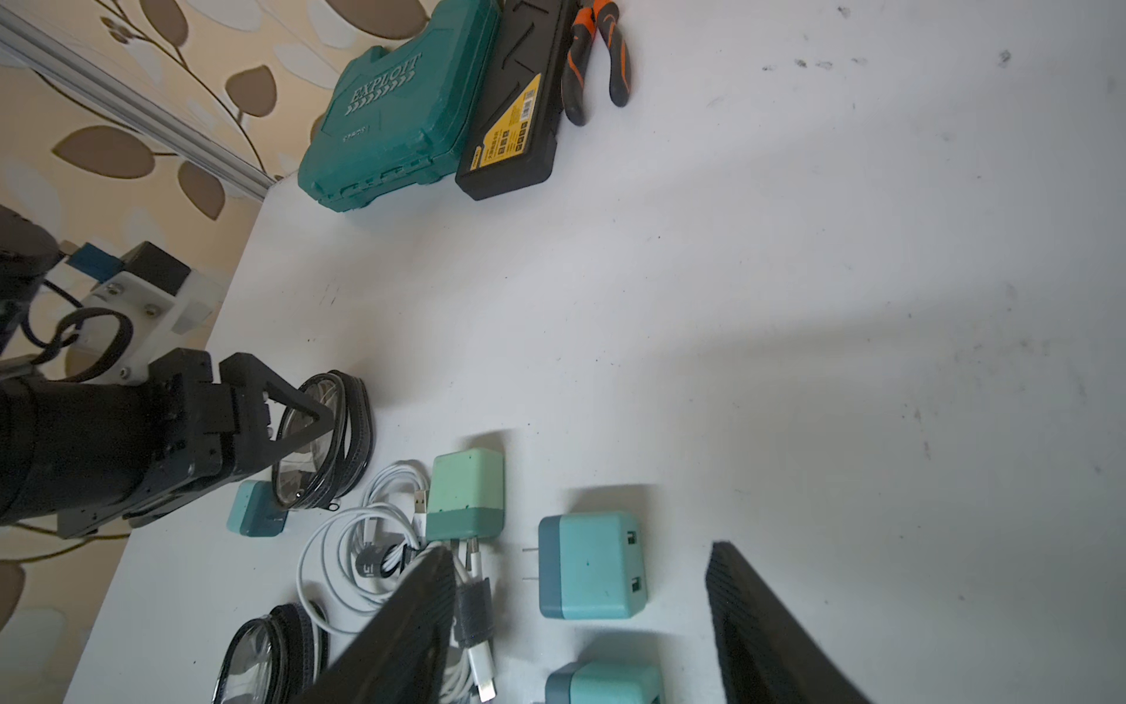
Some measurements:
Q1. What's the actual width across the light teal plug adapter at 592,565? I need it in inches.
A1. 2.0 inches

